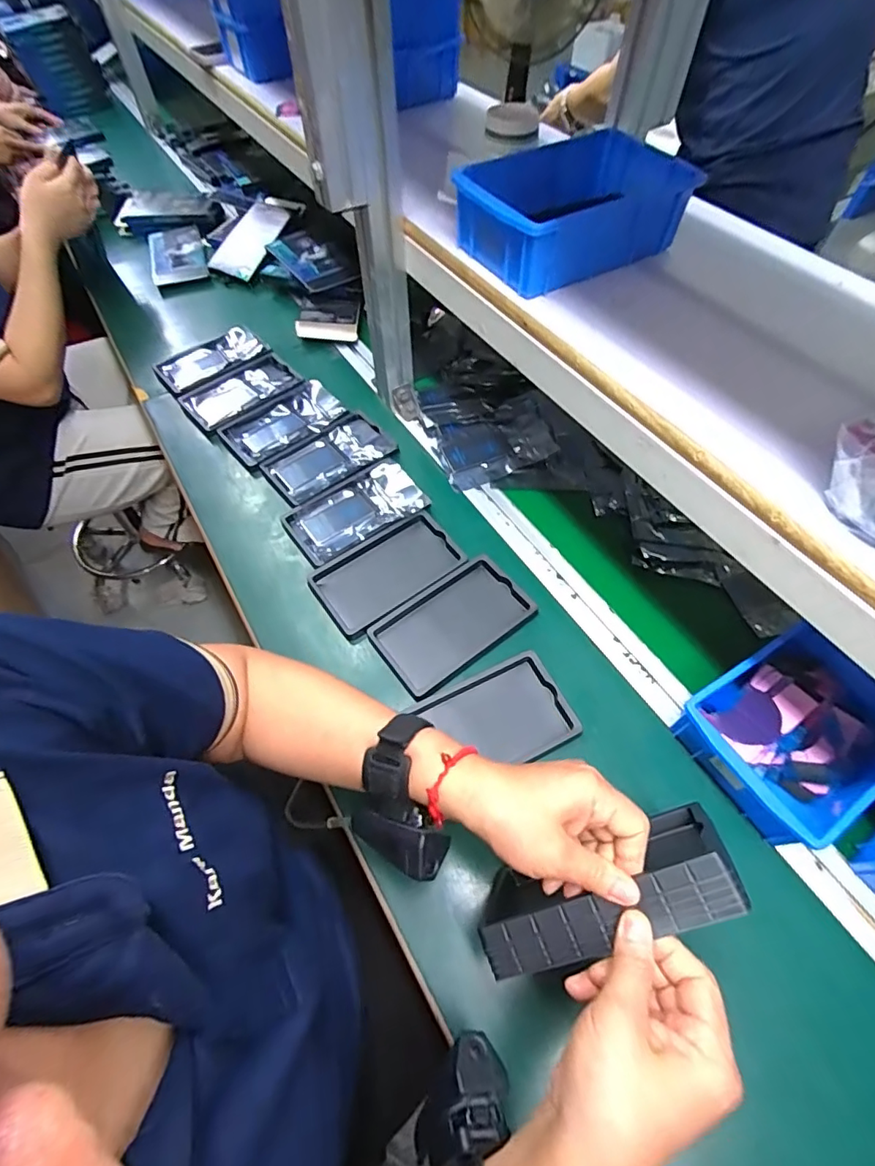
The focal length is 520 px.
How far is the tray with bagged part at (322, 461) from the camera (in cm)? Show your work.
Endpoints: (278, 491), (380, 430)
Real size ≈ 15.6 cm
Apparent size = √((380 − 278)² + (491 − 430)²) = 119 px
Depth = focal length × real size ÷ apparent size = 520 × 15.6 ÷ 119 = 68.2 cm
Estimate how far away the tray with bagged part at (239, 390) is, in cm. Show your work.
Endpoints: (190, 418), (290, 368)
Real size ≈ 16.1 cm
Apparent size = √((290 − 190)² + (418 − 368)²) = 112 px
Depth = focal length × real size ÷ apparent size = 520 × 16.1 ÷ 112 = 74.8 cm
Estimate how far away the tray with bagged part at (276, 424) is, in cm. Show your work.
Endpoints: (234, 455), (334, 396)
Real size ≈ 16.0 cm
Apparent size = √((334 − 234)² + (455 − 396)²) = 116 px
Depth = focal length × real size ÷ apparent size = 520 × 16.0 ÷ 116 = 71.7 cm
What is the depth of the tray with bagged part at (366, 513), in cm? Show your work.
Endpoints: (297, 546), (412, 480)
Real size ≈ 16.0 cm
Apparent size = √((412 − 297)² + (546 − 480)²) = 133 px
Depth = focal length × real size ÷ apparent size = 520 × 16.0 ÷ 133 = 62.6 cm
